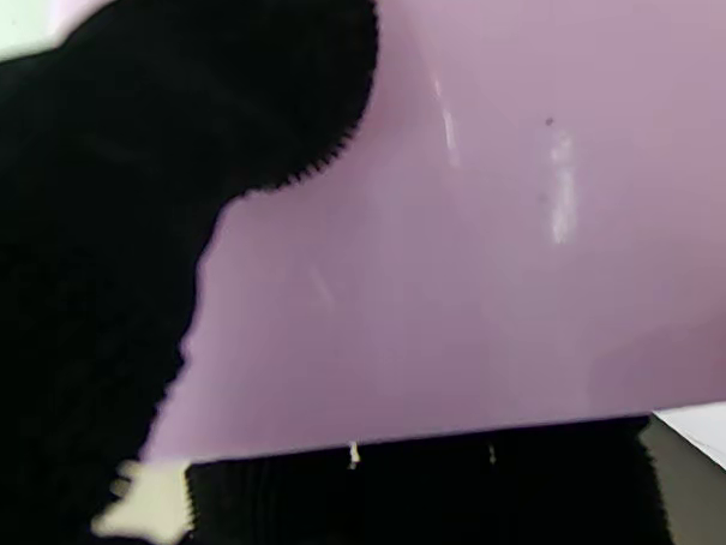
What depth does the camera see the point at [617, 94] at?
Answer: 9.1 cm
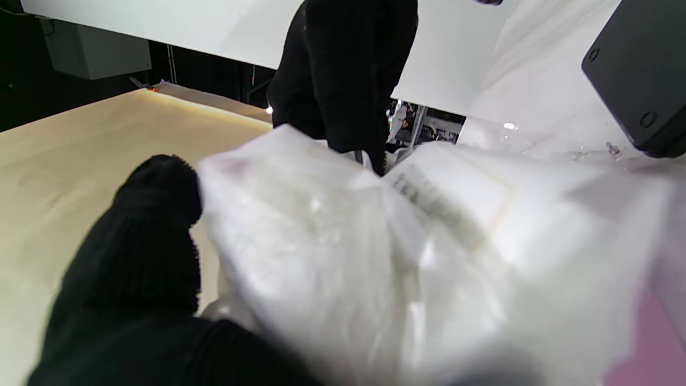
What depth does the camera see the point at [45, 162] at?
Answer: 67.3 cm
